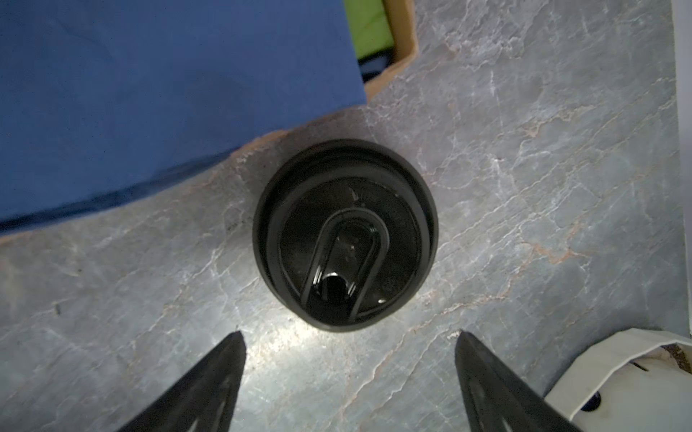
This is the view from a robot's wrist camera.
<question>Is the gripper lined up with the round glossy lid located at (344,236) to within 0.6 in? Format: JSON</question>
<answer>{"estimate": false}</answer>
